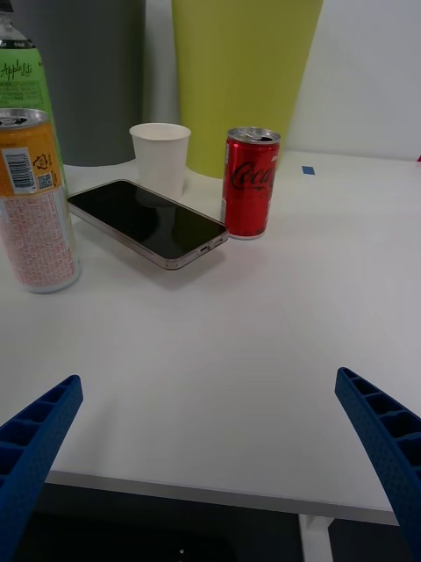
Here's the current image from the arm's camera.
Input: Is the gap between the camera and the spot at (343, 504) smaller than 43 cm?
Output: Yes.
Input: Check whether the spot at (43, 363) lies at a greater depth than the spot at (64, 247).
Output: No.
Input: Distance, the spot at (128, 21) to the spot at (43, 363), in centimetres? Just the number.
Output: 43.8
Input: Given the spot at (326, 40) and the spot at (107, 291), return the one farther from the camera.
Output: spot at (326, 40)
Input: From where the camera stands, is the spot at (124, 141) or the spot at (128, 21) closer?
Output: spot at (128, 21)
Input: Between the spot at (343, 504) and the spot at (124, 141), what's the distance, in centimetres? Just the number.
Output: 51.7
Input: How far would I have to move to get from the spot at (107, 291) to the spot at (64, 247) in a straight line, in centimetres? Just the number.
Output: 5.0
